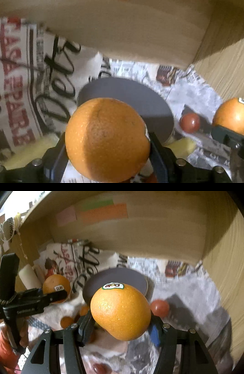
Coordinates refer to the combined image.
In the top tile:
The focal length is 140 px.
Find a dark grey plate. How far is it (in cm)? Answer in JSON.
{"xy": [132, 97], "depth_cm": 31.2}
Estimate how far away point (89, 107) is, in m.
0.094
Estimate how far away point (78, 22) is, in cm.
29.1
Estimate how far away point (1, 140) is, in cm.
16.4
